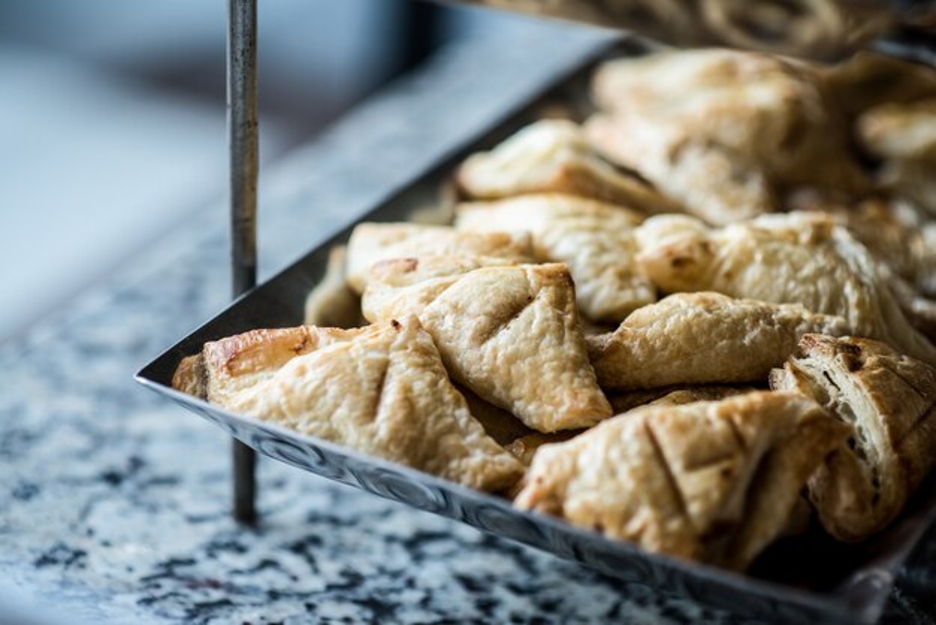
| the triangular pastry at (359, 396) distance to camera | 0.504 m |
